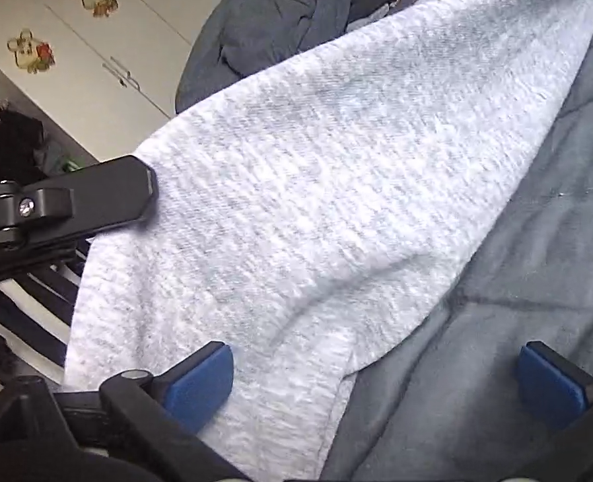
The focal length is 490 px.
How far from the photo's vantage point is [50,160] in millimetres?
2111

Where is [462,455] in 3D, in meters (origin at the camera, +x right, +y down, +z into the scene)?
(0.049, 0.067, 0.135)

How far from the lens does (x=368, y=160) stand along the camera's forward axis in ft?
0.559

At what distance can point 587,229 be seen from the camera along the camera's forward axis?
0.156m

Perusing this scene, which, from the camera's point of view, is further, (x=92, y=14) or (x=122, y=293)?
(x=92, y=14)

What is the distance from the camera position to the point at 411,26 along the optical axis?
0.532ft

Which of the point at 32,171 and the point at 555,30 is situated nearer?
the point at 555,30

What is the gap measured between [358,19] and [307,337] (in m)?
0.648

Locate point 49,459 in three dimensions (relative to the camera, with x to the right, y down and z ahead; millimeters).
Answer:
(-36, 31, 59)

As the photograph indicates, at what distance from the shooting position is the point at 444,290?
0.185 meters

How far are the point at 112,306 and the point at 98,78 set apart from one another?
2281 millimetres

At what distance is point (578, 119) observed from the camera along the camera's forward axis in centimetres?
19.5

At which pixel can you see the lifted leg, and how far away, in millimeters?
[315,197], 166 millimeters

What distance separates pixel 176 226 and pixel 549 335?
0.125 metres

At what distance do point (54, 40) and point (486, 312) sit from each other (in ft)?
7.860

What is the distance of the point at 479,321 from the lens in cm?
16.9

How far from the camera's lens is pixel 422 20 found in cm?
16.3

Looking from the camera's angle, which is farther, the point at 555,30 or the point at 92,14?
the point at 92,14
